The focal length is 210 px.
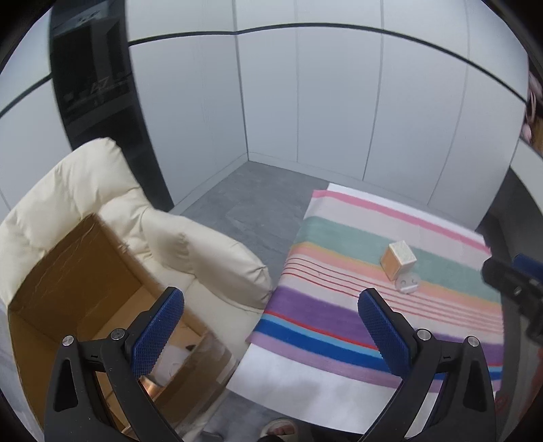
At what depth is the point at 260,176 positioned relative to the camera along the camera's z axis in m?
1.447

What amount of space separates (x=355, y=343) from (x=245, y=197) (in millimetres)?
1118

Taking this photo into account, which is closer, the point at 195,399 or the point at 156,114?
the point at 195,399

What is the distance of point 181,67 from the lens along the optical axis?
760 millimetres

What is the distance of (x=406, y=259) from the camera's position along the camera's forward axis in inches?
12.30

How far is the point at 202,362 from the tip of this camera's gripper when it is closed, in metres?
0.102

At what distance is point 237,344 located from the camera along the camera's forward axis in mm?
328

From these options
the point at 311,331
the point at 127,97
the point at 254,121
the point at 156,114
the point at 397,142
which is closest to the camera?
the point at 311,331

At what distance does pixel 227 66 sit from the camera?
1.006 m

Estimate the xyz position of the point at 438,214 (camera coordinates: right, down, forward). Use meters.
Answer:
(1.098, -0.099, 1.028)

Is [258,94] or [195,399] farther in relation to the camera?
[258,94]

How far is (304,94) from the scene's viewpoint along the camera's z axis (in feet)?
3.408

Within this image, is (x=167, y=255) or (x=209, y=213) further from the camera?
(x=209, y=213)

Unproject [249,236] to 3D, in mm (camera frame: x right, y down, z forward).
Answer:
(-105, 33, 1065)

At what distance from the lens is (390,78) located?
2.341 ft

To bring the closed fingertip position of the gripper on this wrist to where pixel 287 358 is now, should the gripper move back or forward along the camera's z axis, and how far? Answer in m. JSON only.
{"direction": "forward", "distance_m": 0.136}

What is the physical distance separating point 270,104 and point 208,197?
745 millimetres

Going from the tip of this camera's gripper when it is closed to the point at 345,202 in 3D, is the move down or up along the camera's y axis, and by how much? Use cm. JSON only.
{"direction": "up", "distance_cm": 10.5}

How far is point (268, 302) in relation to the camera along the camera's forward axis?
0.339 metres

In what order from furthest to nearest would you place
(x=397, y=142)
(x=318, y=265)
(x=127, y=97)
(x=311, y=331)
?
(x=397, y=142)
(x=127, y=97)
(x=318, y=265)
(x=311, y=331)

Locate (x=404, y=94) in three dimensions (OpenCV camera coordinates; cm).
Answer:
(68.6, -69.3, 73.2)

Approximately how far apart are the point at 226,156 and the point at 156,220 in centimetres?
111.6

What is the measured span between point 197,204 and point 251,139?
65.1 centimetres

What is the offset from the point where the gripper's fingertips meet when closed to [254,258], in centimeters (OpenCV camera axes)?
(-2.5, 1.2, 20.4)

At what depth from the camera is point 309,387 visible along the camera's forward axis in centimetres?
23.2

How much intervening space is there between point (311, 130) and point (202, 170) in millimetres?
734

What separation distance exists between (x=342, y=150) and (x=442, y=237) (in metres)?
0.921
